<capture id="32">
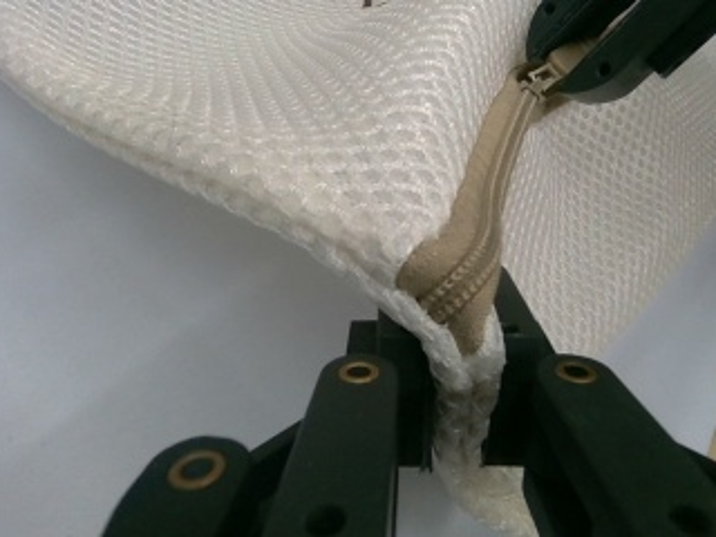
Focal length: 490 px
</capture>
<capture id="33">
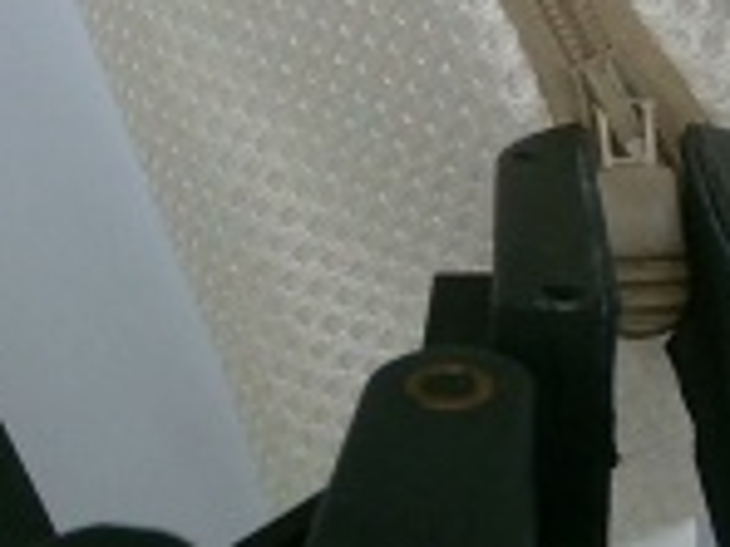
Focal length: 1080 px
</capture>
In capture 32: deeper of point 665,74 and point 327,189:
point 665,74
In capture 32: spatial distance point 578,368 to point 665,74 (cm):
9
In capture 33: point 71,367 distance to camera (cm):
17
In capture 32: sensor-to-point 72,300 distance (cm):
12
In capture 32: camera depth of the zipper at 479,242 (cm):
8
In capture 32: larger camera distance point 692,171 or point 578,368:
point 692,171
